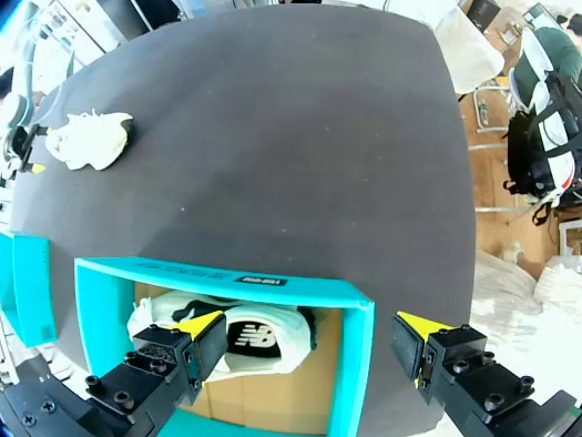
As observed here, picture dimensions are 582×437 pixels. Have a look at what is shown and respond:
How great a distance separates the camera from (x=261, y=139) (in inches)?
14.17

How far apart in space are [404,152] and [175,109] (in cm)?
42.7

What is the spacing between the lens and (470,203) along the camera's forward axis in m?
0.320

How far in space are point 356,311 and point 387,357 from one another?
162 millimetres

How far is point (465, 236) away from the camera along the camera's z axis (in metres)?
0.313

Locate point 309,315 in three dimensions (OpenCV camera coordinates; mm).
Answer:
(25, 137, 312)

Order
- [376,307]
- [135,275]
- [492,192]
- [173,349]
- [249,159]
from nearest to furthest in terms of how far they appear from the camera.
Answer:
[173,349] → [135,275] → [376,307] → [249,159] → [492,192]

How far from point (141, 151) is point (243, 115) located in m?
0.216

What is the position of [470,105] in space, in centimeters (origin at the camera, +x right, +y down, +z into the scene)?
(120.7, -80.0, 112.1)

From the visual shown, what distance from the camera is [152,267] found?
0.841 feet

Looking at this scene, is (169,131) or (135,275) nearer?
(135,275)

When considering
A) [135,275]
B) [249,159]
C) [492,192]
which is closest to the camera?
[135,275]

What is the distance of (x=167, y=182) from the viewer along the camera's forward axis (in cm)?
36.4

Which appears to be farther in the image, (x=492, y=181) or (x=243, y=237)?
(x=492, y=181)

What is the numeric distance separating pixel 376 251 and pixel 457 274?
0.154 m

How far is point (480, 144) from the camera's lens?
3.536ft

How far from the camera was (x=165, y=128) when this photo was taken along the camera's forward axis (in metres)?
0.381

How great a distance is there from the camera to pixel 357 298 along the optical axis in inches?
7.47

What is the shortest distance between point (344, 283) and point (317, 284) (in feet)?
0.161

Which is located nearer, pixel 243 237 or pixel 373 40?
pixel 243 237

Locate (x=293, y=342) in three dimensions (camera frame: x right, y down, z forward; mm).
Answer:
(0, 125, 215)

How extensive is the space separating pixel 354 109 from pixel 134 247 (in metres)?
0.453

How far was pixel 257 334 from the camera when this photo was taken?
0.273m
